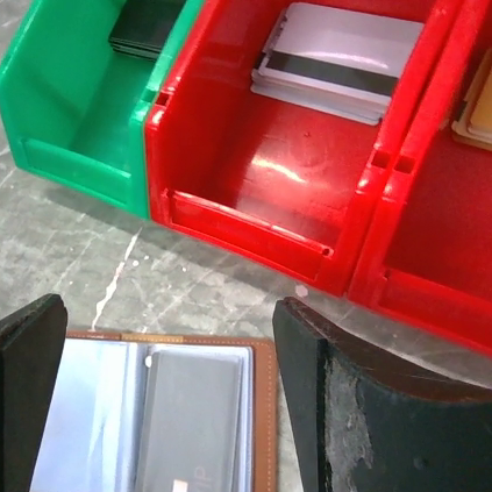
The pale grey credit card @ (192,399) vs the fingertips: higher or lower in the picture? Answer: lower
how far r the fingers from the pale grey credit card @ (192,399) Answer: approx. 13.6 cm
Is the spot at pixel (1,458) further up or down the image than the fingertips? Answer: down
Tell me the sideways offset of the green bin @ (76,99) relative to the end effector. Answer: left by 8.0 cm
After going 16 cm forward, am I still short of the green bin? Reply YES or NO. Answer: YES
